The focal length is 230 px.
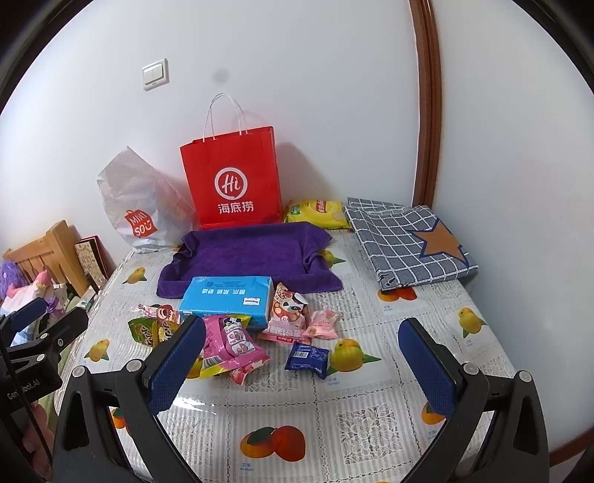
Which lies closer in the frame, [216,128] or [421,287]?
[421,287]

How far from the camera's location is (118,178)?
0.396m

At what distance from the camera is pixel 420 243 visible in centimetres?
51.2

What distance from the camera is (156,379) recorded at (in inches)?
2.35

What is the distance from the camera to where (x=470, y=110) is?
1.205 feet

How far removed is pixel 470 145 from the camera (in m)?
0.407

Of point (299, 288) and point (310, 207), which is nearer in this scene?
point (299, 288)

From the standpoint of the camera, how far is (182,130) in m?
0.528

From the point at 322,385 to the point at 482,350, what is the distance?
285 millimetres

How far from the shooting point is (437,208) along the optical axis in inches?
24.64

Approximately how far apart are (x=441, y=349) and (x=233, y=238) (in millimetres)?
570

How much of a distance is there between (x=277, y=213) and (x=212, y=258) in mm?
198

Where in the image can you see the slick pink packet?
(232, 344)

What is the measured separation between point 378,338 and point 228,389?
246 mm

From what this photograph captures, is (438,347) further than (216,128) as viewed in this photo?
No

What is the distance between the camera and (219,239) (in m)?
0.586

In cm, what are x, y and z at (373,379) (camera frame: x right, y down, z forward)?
(10.1, 18.0, 27.8)

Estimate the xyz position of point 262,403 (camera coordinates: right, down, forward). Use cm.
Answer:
(-5.3, 20.4, 25.9)
